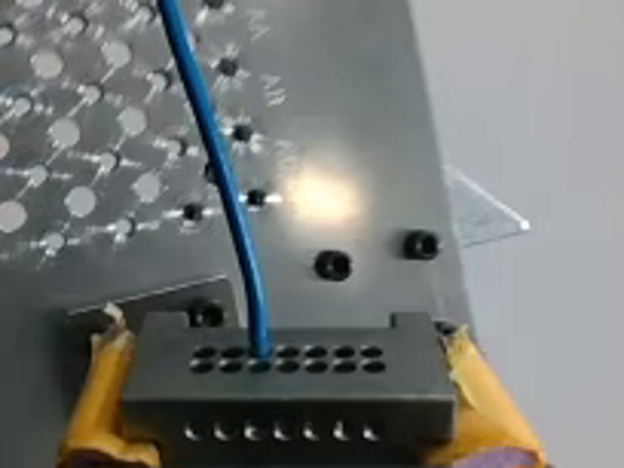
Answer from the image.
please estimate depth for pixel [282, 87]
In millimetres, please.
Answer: 276 mm
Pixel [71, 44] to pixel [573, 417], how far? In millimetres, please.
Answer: 220 mm
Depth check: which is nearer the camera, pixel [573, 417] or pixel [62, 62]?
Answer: pixel [62, 62]
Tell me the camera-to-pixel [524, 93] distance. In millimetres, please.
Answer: 323 mm
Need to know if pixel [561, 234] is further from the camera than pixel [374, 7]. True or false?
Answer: true
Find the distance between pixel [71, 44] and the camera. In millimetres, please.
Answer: 258 mm
